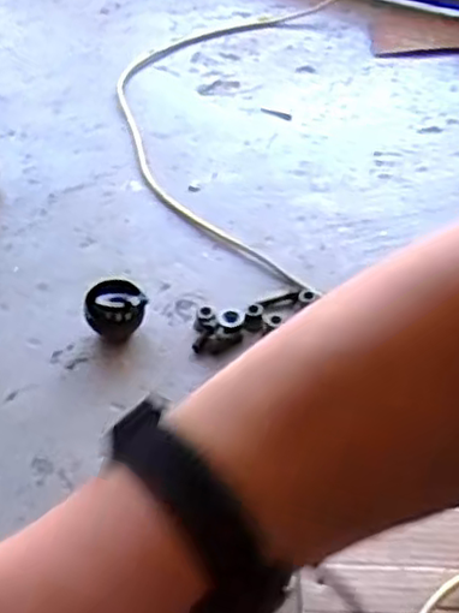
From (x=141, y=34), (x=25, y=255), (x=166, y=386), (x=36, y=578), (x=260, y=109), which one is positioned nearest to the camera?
(x=36, y=578)

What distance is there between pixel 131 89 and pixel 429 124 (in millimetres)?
474

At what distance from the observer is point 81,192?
1.120m

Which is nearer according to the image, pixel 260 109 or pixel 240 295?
pixel 240 295

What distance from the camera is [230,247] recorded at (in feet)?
3.363

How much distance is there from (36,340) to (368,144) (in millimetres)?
578

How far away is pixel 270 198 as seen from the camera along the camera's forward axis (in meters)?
1.102

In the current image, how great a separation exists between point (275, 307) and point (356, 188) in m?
0.279

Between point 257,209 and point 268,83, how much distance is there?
33.0cm

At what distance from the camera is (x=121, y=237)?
1049 millimetres

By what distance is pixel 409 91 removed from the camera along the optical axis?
1.285 meters

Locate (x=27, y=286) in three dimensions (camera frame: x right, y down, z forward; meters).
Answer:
(-0.256, -0.026, 0.992)

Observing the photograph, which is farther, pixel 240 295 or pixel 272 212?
pixel 272 212

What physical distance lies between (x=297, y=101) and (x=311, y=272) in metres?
0.386

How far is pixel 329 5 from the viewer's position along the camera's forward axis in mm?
1510

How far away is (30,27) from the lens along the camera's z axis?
1.472 metres

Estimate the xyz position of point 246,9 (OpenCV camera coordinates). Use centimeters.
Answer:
(3.1, -55.8, 149.6)

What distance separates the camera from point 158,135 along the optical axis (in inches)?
47.40

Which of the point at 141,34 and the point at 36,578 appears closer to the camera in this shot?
the point at 36,578

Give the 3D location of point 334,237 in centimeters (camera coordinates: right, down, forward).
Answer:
(13.5, -9.0, 104.3)

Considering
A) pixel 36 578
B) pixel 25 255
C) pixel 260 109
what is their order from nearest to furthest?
1. pixel 36 578
2. pixel 25 255
3. pixel 260 109

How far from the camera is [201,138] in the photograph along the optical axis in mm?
1196

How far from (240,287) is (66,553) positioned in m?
0.746
